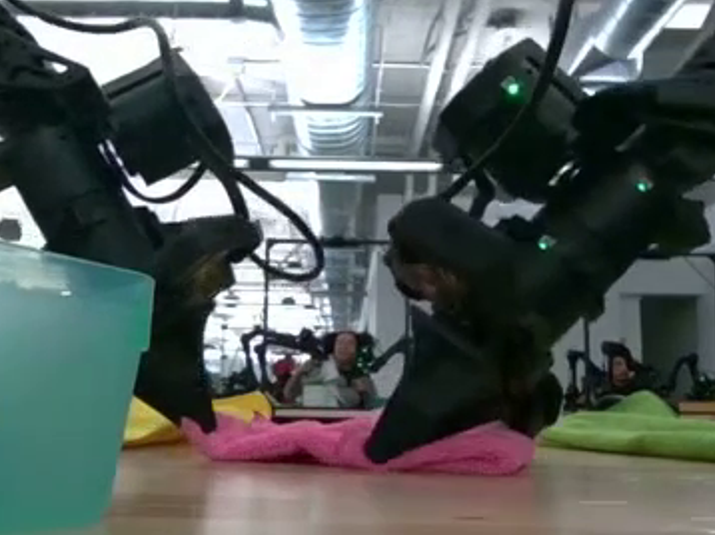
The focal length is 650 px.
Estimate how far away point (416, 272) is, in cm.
37.8
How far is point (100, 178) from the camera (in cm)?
38.9
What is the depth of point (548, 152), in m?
0.337
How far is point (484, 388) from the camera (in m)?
0.317
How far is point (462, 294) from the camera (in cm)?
29.9
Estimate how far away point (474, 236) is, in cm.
27.0
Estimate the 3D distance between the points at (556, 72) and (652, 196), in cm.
8.8
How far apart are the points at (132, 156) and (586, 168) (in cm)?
26.2
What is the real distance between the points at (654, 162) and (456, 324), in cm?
15.5
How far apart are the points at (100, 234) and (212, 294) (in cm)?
10.3
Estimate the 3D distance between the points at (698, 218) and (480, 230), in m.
0.152
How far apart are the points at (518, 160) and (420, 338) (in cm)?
10.8
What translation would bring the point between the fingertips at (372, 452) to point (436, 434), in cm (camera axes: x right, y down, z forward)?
3.3, -1.0, -0.3
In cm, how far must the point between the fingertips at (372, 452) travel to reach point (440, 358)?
6.1
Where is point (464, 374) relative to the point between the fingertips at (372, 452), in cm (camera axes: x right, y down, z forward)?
4.4, -4.2, -2.2
